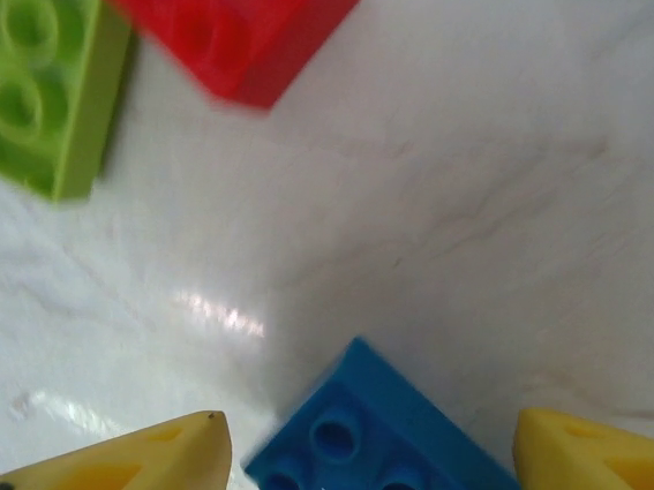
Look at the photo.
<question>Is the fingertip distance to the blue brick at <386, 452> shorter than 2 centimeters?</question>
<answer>yes</answer>
